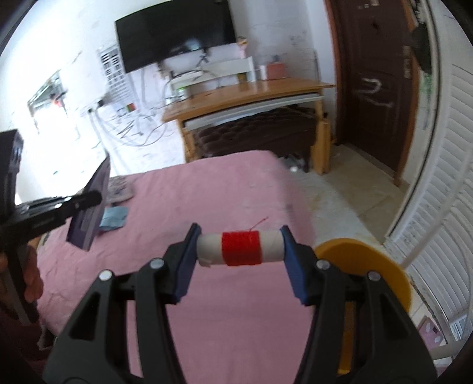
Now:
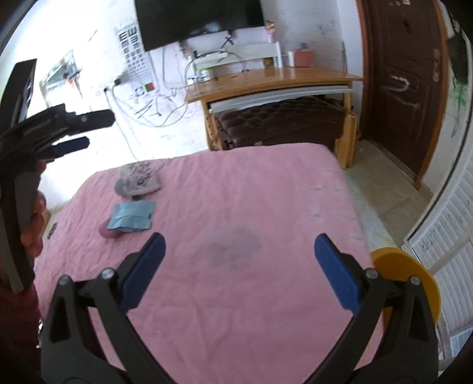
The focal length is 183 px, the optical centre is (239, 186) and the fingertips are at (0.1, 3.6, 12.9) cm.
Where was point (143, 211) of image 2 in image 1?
[119, 214]
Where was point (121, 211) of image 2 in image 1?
[104, 214]
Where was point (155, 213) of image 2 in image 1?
[127, 215]
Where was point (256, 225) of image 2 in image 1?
[198, 217]
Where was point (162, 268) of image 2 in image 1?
[129, 253]
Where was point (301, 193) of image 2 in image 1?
[238, 191]
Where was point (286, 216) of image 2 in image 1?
[223, 210]
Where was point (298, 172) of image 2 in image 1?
[239, 175]
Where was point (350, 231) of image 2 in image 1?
[276, 218]
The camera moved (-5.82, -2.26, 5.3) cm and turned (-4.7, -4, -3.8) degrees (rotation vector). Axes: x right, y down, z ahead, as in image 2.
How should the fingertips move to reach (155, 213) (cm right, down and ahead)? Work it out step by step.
Match in image 1: (127, 215)
Lens distortion: too large to triangulate
Depth ≈ 23.4 cm
Right of the camera ≈ -11.7 cm
Down from the camera ≈ 3.8 cm
Offset = (right, down, depth) − fingertips = (-11.7, 3.8, 23.4) − (0.1, 3.6, 12.9) = (-11.8, 0.2, 10.5) cm
If I closed now, would that point be between the fingertips? no
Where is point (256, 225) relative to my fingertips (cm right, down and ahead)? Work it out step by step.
Match in image 1: (198, 217)
Lens distortion: small
Corrected for the turn = (198, 217) rotated by (4.7, 4, 3.8) degrees = (210, 199)
Disparity in x = 210 − 256 = -46 px
Pixels from centre = 210 − 239 = -29 px
Depth = (focal length × move right − pixels from centre × move ahead) ÷ disparity = (183 × (-5.82) − (-29) × 5.3) ÷ (-46) = (-1065.06 − (-153.7)) ÷ (-46) = -911.36 ÷ (-46) = 19.8 cm
Right of the camera = (x − centre x) × depth ÷ focal length = (256 − 239) × 19.8 ÷ 183 = 1.8 cm
Down from the camera = (y − centre y) × depth ÷ focal length = (225 − 186) × 19.8 ÷ 183 = 4.2 cm
Offset = (right, down, depth) − fingertips = (1.8, 4.2, 19.8) − (0.1, 3.6, 12.9) = (1.7, 0.6, 6.9) cm
If I closed now, would that point be between the fingertips? no
